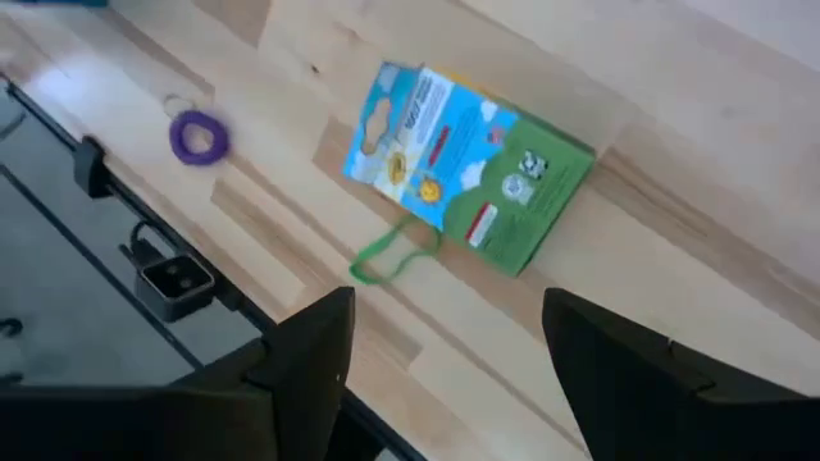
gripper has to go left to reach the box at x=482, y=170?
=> nope
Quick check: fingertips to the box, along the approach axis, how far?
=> 10.9 centimeters
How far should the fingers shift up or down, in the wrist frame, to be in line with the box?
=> up 1.2 centimeters
